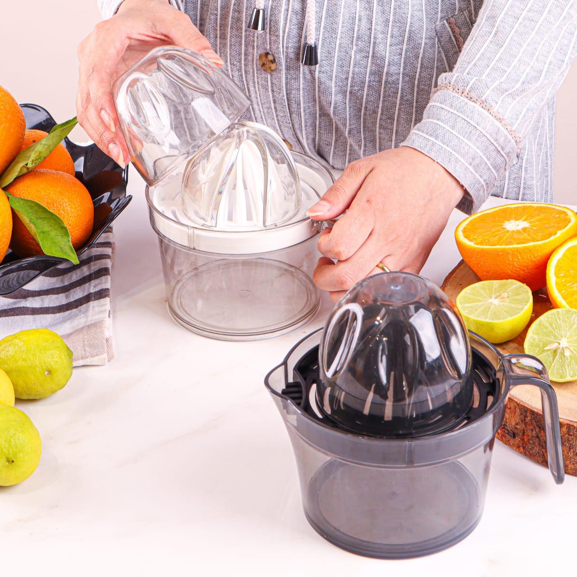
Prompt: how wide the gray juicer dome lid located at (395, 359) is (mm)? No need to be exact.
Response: It measures about 95mm.

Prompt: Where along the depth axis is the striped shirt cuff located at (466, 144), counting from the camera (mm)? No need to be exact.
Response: Around 852mm.

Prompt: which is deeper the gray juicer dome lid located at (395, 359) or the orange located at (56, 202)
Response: The orange.

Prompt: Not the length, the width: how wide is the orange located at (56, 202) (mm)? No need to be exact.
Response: The orange located at (56, 202): about 66mm.

